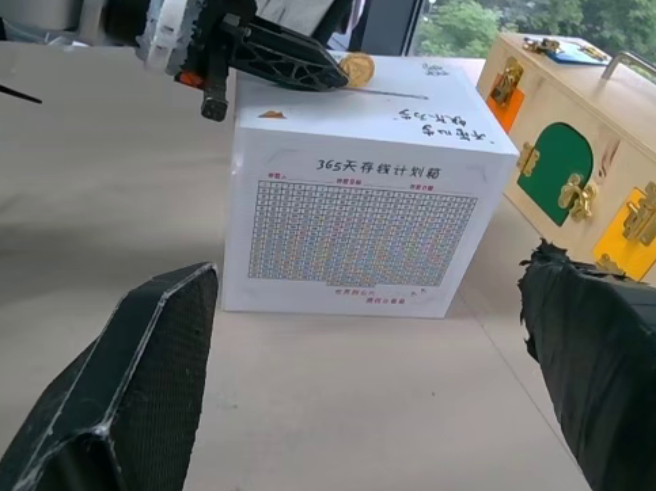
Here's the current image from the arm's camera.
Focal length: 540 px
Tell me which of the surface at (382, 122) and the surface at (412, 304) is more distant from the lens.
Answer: surface at (412, 304)
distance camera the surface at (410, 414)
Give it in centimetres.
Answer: 32.6
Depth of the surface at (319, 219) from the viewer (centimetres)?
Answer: 31.9
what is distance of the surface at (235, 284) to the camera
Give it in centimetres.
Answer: 34.2
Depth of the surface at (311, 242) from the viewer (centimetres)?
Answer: 32.9
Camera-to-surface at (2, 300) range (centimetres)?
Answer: 32.9
